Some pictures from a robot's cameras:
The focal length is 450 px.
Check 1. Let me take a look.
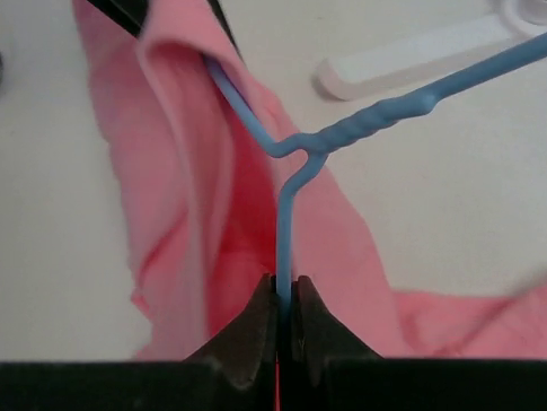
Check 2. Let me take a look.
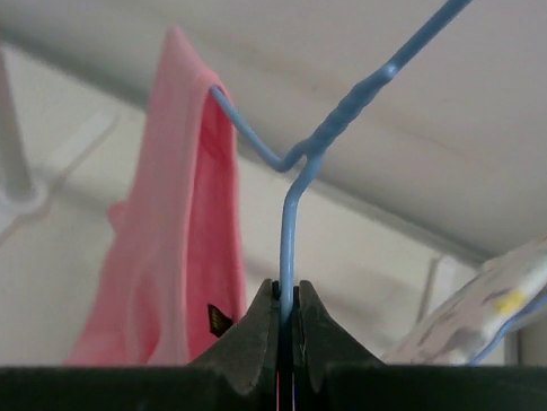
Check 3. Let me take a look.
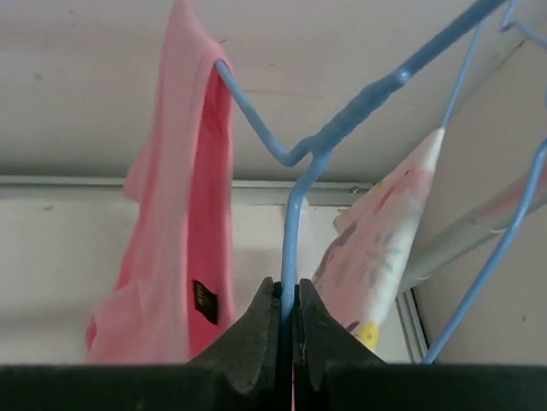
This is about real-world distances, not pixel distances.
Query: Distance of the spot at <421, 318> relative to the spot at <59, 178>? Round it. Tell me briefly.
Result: approx 0.55m
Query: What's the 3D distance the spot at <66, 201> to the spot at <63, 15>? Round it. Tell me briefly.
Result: They're about 0.23m apart.
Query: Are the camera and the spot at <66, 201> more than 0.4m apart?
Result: yes
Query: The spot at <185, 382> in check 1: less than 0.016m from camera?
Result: no
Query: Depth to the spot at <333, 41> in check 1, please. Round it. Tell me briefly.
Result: Close to 0.39m.
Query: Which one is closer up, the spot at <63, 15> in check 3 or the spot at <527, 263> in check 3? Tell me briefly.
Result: The spot at <63, 15> in check 3 is closest.
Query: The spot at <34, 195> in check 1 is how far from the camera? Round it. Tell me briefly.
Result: Roughly 0.35m from the viewpoint.
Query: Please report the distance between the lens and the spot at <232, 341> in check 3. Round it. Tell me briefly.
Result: It's about 0.09m away.
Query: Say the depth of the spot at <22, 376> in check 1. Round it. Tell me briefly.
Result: About 0.03m.
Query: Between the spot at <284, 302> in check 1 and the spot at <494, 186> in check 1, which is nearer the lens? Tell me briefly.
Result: Closer: the spot at <284, 302> in check 1
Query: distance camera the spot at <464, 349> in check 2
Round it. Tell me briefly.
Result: Approximately 0.32m.
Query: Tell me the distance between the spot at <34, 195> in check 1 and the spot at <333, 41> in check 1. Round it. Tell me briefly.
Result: Approximately 0.28m.
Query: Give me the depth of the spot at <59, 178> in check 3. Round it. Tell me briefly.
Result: 0.56m from the camera.
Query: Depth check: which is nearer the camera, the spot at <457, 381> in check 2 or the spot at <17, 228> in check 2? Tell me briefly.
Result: the spot at <457, 381> in check 2
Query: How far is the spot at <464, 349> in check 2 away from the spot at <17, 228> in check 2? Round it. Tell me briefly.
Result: Roughly 0.51m.
